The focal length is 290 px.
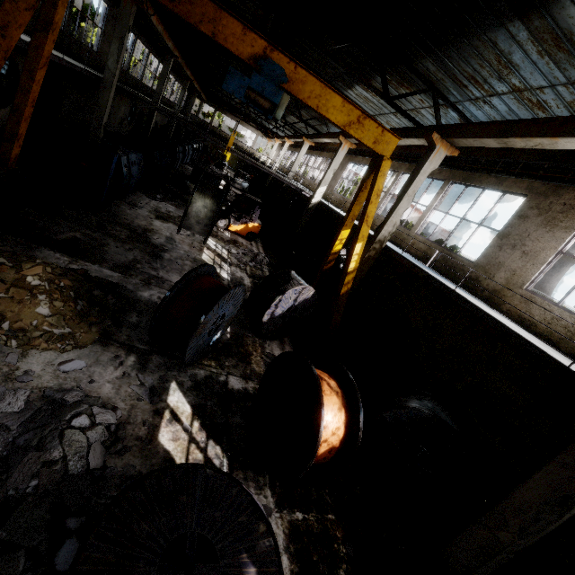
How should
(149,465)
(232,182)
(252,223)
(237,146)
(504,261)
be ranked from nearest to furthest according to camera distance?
1. (149,465)
2. (504,261)
3. (252,223)
4. (232,182)
5. (237,146)

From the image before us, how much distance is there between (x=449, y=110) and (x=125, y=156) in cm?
1363

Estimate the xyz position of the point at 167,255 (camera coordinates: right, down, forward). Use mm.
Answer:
(-4351, -1157, 10430)

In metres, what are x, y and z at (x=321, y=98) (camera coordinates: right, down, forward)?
(0.96, -5.41, 8.22)

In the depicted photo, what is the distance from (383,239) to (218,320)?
23.3 feet

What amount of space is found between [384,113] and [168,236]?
42.5 feet

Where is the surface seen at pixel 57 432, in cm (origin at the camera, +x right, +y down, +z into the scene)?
(-300, 190, 376)

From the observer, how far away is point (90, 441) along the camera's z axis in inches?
156

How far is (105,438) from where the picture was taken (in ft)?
13.8

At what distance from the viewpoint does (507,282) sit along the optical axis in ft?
29.3

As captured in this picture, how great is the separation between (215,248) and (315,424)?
10.7 meters

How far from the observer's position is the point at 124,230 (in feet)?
34.3

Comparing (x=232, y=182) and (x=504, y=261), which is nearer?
(x=504, y=261)

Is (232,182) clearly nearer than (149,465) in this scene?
No

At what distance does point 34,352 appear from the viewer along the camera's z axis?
488cm

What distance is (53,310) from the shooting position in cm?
549

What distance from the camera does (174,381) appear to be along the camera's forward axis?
5.80 meters

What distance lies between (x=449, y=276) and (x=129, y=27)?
18.3m

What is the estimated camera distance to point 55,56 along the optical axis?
10328 mm

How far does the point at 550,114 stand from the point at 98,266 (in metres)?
13.6

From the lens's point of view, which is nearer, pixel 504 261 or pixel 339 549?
pixel 339 549

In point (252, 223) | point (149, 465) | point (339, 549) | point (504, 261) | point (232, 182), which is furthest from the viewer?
point (232, 182)

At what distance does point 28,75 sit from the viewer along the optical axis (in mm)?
7410
